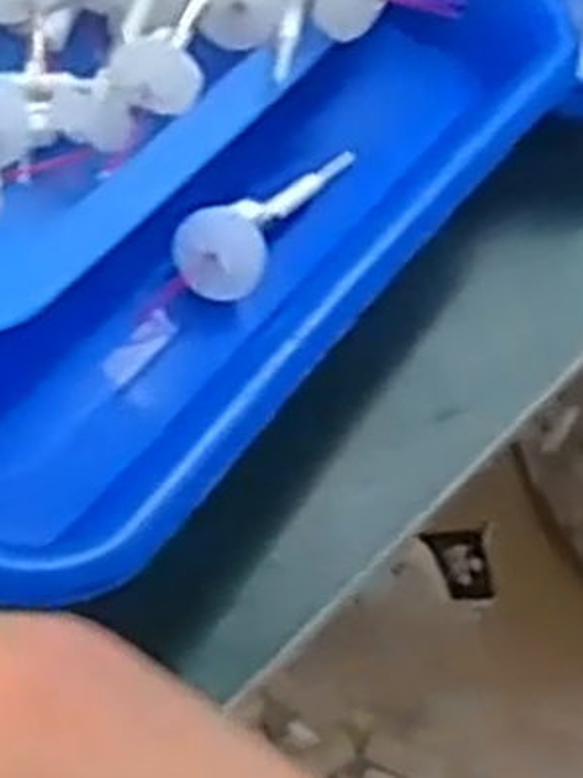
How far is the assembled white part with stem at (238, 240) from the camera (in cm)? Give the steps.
Opposite edges: (345, 152), (227, 303)
Physical size ≈ 4.6 cm
Apparent size = √((345 − 227)² + (303 − 152)²) = 192 px
Focal length ≈ 1410 px
Distance = focal length × physical size / apparent size = 1410 × 4.6 / 192 = 33.8 cm
